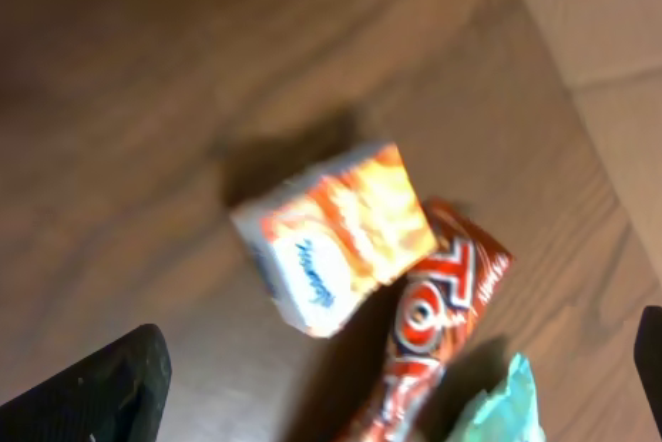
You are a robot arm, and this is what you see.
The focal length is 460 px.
Can I get the width of the packet at pixel [336, 233]? Roughly is fine. Don't use digits.
Answer: Three inches.
What is the depth value of the packet at pixel [336, 233]? Roughly is fine. Don't use digits.
Answer: Seven inches.
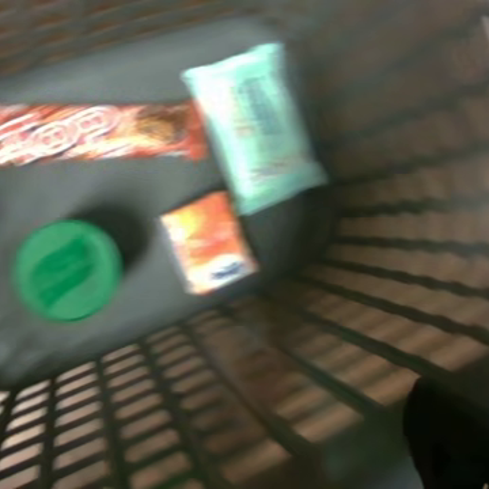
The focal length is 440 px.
What is the depth value of the snack packet at pixel [273, 170]? Roughly is fine. Don't use digits.
Answer: Fifteen inches.
